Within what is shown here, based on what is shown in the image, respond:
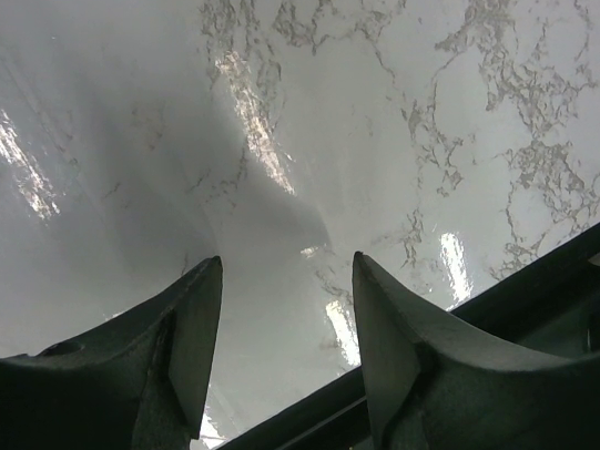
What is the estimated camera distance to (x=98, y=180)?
12.9 cm

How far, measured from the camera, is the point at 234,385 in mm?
172

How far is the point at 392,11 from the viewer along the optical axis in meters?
0.14

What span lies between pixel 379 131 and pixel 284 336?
0.09 metres

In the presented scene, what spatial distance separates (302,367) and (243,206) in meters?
0.07

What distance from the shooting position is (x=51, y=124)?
0.12 metres

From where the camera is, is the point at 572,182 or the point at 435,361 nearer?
the point at 435,361

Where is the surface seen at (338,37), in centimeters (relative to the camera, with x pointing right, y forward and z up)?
(1.3, 14.1, 6.2)

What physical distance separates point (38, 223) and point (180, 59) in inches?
2.55

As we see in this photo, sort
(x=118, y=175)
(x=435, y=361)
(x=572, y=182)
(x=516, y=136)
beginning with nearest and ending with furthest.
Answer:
(x=435, y=361) → (x=118, y=175) → (x=516, y=136) → (x=572, y=182)

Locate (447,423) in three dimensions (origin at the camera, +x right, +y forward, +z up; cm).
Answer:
(2.1, 6.3, -2.8)

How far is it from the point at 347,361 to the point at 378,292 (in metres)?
0.09

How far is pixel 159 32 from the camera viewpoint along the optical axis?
122 millimetres

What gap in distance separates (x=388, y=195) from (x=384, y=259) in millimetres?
27

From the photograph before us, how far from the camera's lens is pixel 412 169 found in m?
0.17

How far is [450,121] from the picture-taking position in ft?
0.55

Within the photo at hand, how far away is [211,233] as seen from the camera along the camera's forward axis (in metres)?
0.15

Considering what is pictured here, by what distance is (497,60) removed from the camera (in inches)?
6.49

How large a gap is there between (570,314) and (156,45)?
0.762ft

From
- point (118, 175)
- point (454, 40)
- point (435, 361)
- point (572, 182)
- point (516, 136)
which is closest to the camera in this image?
point (435, 361)

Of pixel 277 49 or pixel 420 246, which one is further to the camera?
pixel 420 246

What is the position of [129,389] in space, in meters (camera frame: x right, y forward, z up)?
(-0.026, 0.066, -0.025)
